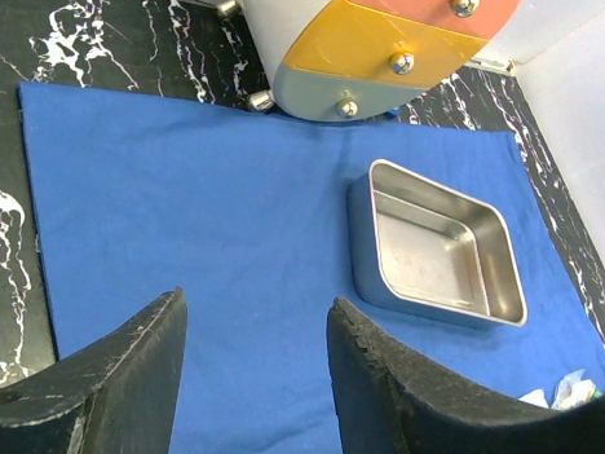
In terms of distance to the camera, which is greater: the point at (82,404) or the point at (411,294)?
point at (411,294)
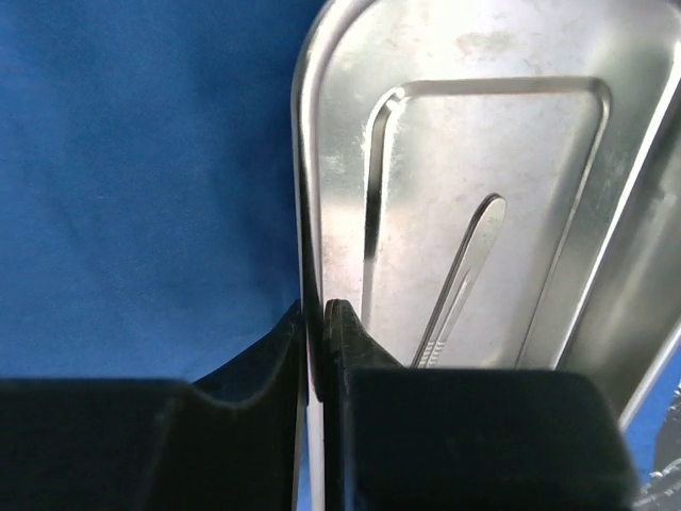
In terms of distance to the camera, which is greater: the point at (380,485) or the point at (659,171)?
point at (659,171)
